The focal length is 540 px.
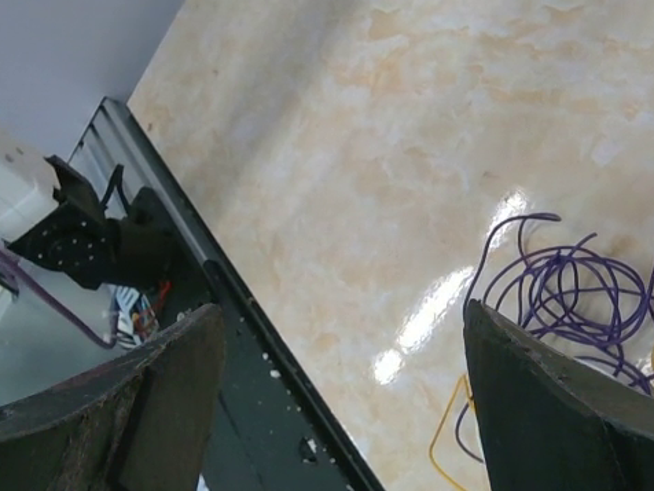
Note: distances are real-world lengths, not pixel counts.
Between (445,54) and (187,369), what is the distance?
0.337 metres

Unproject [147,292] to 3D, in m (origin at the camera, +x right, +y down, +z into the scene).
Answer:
(-0.178, 0.046, 0.547)

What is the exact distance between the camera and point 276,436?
0.411 meters

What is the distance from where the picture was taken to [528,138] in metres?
0.330

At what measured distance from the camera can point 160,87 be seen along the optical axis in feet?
2.148

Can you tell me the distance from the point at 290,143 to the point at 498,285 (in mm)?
235

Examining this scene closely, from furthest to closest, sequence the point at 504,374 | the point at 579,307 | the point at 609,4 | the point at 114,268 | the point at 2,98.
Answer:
the point at 2,98 → the point at 114,268 → the point at 609,4 → the point at 579,307 → the point at 504,374

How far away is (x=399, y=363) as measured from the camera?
35.8 cm

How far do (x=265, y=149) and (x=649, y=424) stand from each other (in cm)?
45.5

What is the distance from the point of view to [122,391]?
0.087 meters

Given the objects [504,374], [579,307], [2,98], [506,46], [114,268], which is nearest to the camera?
[504,374]

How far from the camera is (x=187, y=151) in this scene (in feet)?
1.913

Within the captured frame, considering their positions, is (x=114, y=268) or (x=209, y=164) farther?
(x=209, y=164)

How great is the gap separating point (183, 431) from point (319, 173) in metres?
0.348

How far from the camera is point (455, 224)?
1.156 feet

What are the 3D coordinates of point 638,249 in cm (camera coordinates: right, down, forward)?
(16.6, 0.2, 27.5)

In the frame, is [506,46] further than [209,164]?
No

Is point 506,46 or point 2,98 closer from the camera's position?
point 506,46

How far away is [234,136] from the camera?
53.5 centimetres

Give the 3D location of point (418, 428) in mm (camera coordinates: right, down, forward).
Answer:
(58, 116, 339)

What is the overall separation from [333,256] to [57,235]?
0.226 m

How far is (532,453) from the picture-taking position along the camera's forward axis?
92mm

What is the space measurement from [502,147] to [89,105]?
601mm
